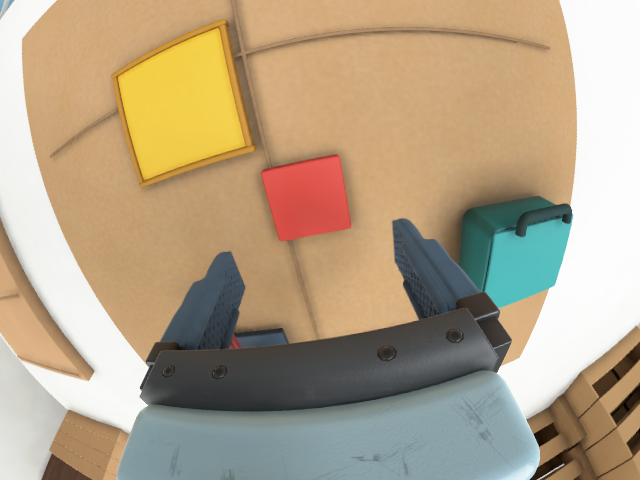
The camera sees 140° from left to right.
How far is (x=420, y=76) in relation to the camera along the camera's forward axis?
148mm

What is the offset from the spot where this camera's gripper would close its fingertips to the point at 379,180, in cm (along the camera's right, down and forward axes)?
(4.7, -5.3, 2.9)

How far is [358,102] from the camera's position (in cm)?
15.7

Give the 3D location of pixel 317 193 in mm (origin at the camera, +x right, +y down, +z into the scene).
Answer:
(-2, -32, 178)

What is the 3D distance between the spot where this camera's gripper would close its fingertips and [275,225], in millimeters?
49

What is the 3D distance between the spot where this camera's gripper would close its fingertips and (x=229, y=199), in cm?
8.2

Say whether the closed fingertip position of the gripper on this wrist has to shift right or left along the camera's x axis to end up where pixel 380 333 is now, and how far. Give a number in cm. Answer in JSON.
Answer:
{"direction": "right", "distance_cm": 1.9}

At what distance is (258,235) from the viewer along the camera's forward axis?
0.199 metres

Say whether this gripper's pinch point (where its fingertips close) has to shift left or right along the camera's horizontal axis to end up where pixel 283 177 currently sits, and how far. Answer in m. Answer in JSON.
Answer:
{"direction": "left", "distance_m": 0.021}

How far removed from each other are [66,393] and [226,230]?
840 millimetres

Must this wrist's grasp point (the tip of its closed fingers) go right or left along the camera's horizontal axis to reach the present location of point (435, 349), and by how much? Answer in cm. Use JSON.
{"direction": "right", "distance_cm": 3.1}

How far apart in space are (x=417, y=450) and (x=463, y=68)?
0.709 ft

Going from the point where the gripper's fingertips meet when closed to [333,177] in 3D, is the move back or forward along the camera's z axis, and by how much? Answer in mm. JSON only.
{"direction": "forward", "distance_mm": 20}

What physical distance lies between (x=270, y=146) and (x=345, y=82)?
0.067 metres

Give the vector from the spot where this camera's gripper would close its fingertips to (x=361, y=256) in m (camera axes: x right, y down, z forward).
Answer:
(0.037, 0.004, 0.057)

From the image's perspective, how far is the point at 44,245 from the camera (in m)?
0.198

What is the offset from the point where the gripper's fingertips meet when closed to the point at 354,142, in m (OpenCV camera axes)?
(0.027, -0.076, 0.017)

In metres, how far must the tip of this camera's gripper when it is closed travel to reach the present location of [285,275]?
0.071

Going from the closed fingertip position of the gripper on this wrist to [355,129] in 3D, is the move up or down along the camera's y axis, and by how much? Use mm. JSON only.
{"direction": "up", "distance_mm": 85}

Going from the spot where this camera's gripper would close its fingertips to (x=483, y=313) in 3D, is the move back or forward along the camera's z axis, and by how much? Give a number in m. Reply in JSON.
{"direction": "back", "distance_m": 0.085}
